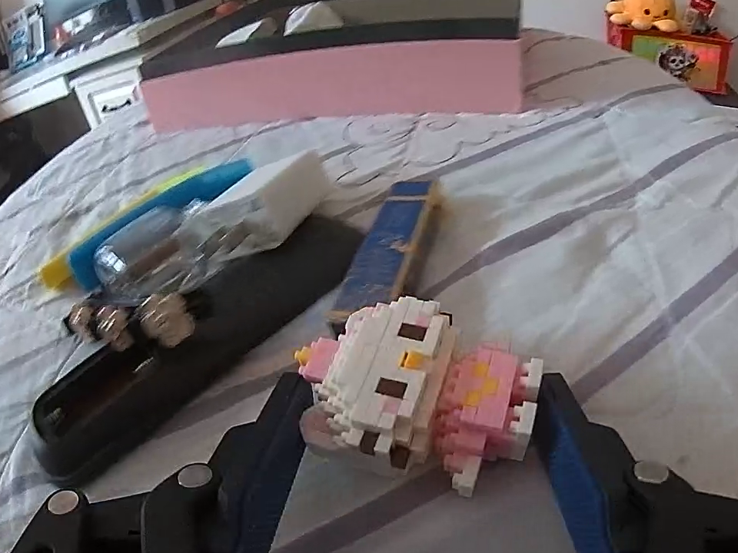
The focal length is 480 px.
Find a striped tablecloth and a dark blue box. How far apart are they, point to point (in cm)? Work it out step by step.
Striped tablecloth: at (620, 231), depth ~ 17.2 cm
Dark blue box: at (390, 250), depth ~ 16.0 cm
Gap across the image ~ 8.8 cm
Depth gap = 17.2 - 16.0 = 1.2 cm
Distance = sqrt(gap across the image**2 + depth gap**2) = sqrt(8.8**2 + 1.2**2) = 8.9 cm
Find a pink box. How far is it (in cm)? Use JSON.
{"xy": [336, 93], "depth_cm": 28.2}
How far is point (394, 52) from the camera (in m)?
0.258
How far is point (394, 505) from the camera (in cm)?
10.3
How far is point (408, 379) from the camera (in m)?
0.098
